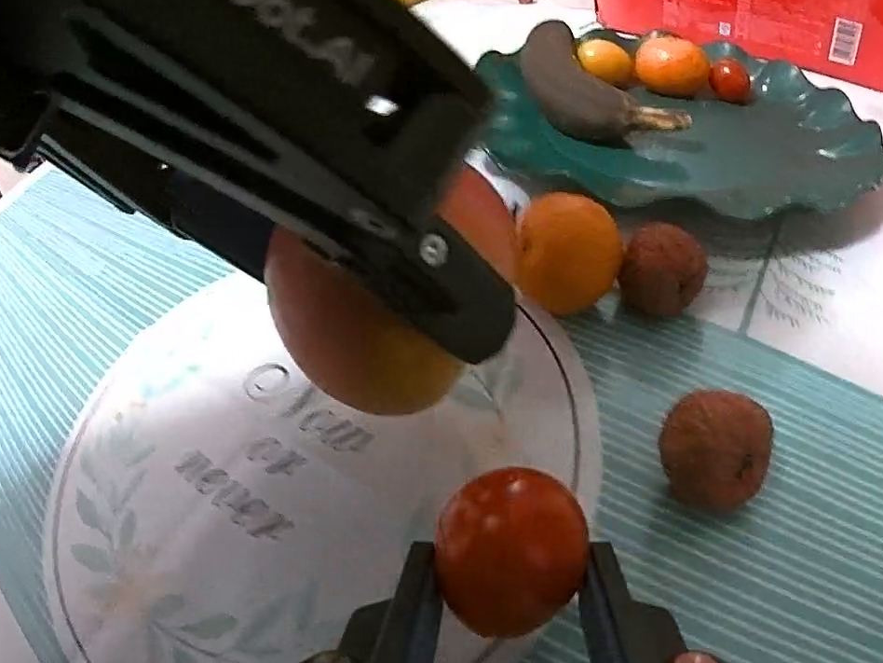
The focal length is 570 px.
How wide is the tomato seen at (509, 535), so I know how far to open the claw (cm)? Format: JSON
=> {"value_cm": 3.0}
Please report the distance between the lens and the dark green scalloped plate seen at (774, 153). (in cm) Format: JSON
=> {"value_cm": 25.9}
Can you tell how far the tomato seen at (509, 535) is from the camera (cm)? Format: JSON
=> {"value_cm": 10.3}
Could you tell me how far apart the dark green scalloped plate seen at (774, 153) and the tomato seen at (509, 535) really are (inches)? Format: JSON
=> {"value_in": 10.4}
